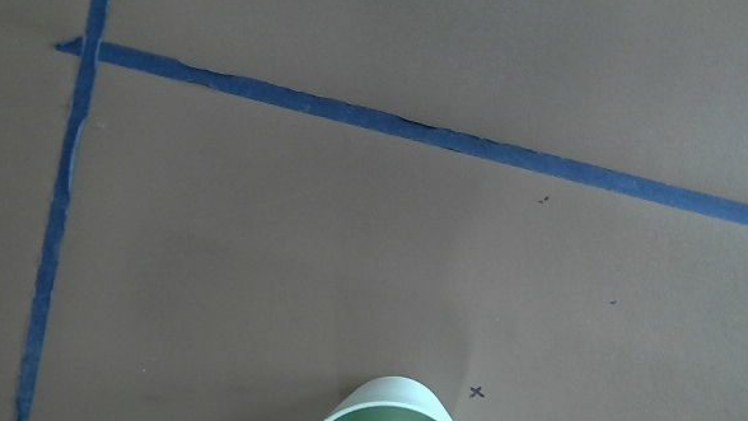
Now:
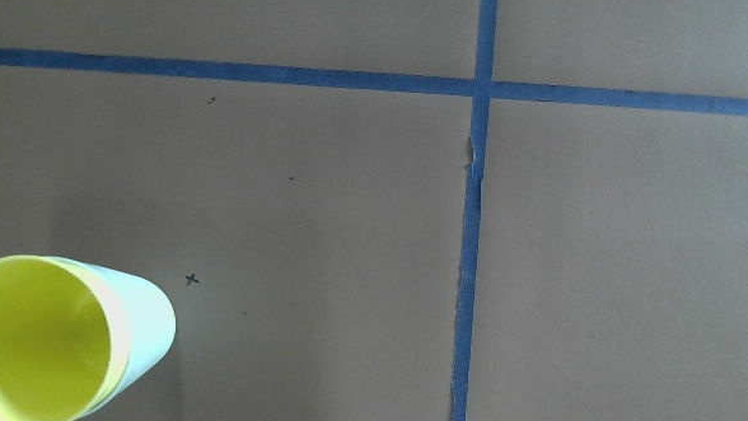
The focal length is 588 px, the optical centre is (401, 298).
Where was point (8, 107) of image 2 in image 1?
[311, 165]
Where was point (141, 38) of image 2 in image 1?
[480, 114]
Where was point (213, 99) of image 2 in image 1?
[545, 199]
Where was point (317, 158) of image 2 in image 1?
[648, 286]
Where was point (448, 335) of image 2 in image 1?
out of view
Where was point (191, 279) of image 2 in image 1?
[476, 391]
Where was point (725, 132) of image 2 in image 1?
out of view
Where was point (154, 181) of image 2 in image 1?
[459, 278]
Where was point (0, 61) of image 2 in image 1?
[312, 111]
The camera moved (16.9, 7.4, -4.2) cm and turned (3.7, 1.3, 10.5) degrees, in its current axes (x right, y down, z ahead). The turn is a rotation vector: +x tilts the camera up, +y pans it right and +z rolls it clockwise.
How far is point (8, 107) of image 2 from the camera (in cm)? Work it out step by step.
Match in image 1: (311, 165)
Lens distortion: small
With the camera's turn undone = (311, 165) rotated by (-3.7, -1.3, -10.5) degrees = (279, 223)
Shift in x = 279 - 8 = 271 px
Pixels from centre = 279 - 401 = -122 px
Depth = (focal length × move right - pixels from centre × move ahead) / shift = (588 × 16.9 - (-122) × (-4.2)) / 271 = (9937.2 - 512.4) / 271 = 9424.8 / 271 = 34.8 cm
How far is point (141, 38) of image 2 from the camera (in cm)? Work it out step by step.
Match in image 1: (480, 114)
Lens distortion: small
With the camera's turn undone = (480, 114) rotated by (-3.7, -1.3, -10.5) degrees = (435, 145)
Shift in x = 435 - 141 = 294 px
Pixels from centre = 435 - 401 = 34 px
Depth = (focal length × move right - pixels from centre × move ahead) / shift = (588 × 16.9 - 34 × (-4.2)) / 294 = (9937.2 - (-142.8)) / 294 = 10080 / 294 = 34.3 cm
